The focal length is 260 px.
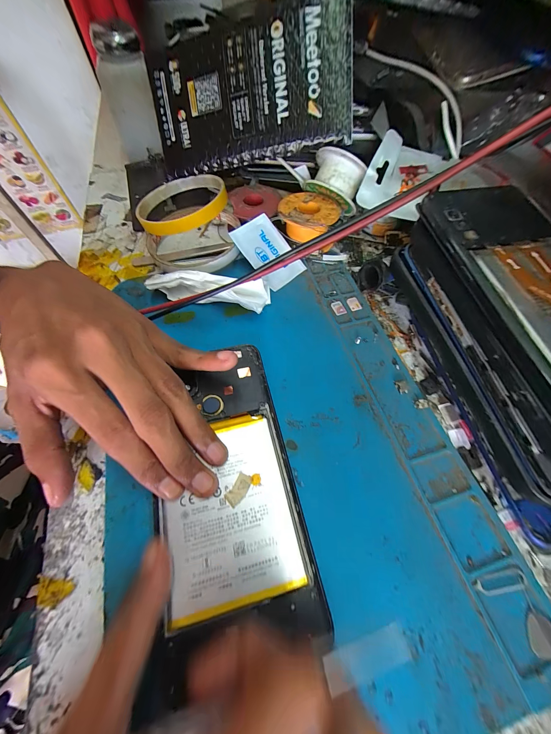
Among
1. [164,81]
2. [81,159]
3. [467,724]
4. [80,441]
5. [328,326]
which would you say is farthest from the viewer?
[81,159]

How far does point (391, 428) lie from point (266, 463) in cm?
8.1

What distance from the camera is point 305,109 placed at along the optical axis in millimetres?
218

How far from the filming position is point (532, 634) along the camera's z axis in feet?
0.389

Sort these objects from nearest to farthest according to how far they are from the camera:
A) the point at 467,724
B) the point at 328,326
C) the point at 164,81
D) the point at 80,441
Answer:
the point at 467,724, the point at 80,441, the point at 328,326, the point at 164,81

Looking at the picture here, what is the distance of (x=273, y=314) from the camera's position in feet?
0.681

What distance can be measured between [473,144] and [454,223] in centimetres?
15.0

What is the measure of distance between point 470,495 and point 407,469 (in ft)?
0.112

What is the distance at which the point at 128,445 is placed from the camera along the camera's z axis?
0.123 meters

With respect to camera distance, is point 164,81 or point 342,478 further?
point 164,81

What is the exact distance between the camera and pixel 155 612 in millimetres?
104

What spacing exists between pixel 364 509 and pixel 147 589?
0.108m

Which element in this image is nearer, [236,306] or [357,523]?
[357,523]

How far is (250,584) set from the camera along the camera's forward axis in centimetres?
12.0

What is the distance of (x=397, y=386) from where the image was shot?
0.584 feet

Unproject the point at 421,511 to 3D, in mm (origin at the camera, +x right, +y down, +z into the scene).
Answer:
(80, 79, 143)

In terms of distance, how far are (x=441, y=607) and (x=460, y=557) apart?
25 millimetres

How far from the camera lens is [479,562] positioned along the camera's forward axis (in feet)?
0.433

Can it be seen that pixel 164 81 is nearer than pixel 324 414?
No

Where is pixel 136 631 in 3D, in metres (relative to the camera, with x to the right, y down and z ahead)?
(-0.052, 0.099, 0.098)

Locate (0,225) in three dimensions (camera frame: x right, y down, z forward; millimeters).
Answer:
(-1204, -618, 1150)

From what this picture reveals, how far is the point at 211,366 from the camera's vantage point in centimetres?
14.8

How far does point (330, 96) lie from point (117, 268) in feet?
0.740
